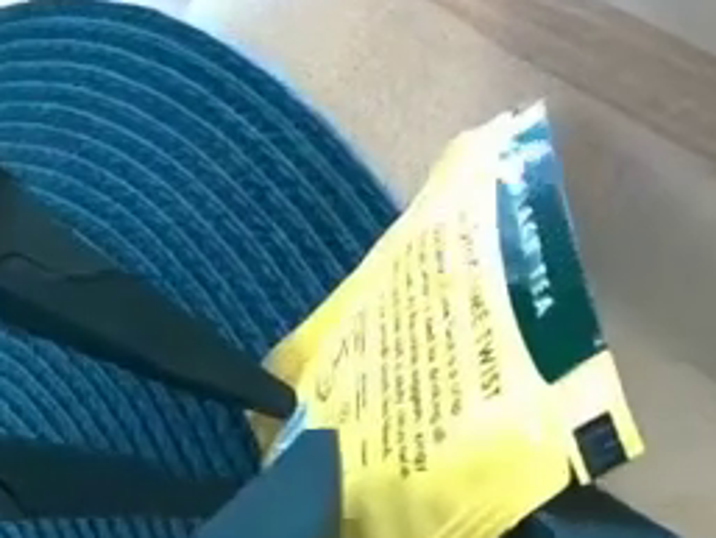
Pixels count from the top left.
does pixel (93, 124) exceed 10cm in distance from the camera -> Yes
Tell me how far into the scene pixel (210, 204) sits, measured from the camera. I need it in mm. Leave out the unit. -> 173
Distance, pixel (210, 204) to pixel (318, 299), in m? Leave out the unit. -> 0.035
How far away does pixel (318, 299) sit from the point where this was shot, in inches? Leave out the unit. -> 6.0
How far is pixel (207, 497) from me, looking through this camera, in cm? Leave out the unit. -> 14.2
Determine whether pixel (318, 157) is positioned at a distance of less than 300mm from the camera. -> Yes
